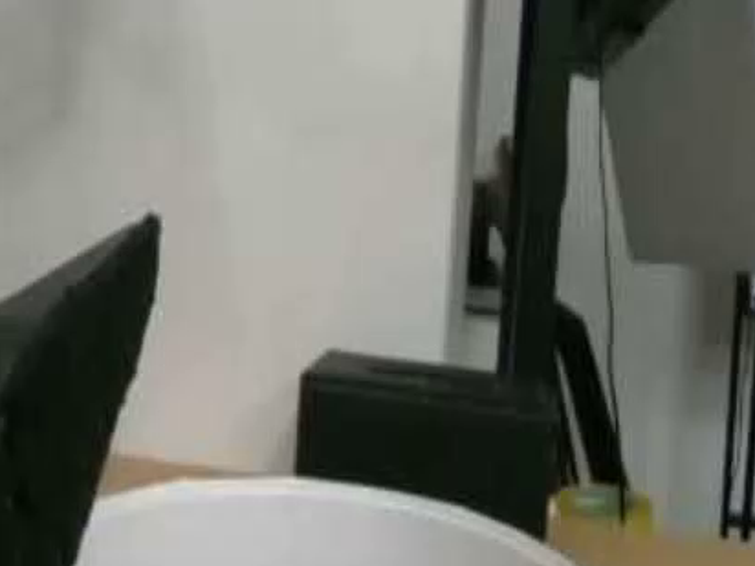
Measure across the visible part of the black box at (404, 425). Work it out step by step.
Actual span ~ 20.2 cm
Opposite edges: (300, 398), (557, 466)
Apparent span = sqrt((557 - 300)**2 + (466 - 398)**2) = 266 px
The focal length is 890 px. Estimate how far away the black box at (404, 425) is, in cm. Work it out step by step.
Depth = focal length * actual span / apparent span = 890 * 20.2 / 266 = 67.6 cm
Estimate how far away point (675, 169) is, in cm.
194.8
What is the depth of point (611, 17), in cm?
107.0
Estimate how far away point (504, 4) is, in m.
2.991
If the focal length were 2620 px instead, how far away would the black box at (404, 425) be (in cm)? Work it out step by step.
Depth = focal length * actual span / apparent span = 2620 * 20.2 / 266 = 199.0 cm
